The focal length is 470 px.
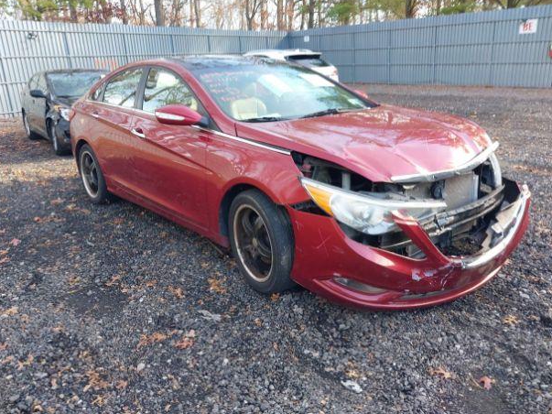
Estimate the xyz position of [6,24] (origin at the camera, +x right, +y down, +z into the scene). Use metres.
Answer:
(-7.84, -5.32, 13.83)

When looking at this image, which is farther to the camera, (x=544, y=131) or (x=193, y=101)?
(x=544, y=131)

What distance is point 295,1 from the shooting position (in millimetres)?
35594

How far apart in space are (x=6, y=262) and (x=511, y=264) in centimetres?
423

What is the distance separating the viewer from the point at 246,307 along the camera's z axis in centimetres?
329

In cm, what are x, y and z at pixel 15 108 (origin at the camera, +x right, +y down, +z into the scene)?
(-793, -299, 1441)

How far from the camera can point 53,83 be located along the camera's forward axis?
894cm

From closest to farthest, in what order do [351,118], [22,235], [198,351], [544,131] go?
1. [198,351]
2. [351,118]
3. [22,235]
4. [544,131]

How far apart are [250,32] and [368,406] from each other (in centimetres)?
2188

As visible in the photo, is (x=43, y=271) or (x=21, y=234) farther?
(x=21, y=234)

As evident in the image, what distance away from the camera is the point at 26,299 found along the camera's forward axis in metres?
3.50

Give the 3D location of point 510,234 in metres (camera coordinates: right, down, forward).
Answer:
(1.53, 0.18, 3.10)

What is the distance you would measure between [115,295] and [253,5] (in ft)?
132

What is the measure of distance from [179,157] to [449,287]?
2276 mm

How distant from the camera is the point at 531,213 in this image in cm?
474

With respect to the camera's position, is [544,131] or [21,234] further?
[544,131]

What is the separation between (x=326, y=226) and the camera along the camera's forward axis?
2754mm

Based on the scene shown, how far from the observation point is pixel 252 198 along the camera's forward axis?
3.20m

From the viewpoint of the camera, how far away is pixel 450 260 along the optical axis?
2.71 metres

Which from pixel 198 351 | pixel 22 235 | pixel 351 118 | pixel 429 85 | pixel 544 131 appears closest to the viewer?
pixel 198 351

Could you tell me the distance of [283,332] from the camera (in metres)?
2.98

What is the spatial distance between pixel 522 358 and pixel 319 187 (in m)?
1.48

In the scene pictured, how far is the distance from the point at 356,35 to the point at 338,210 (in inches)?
784
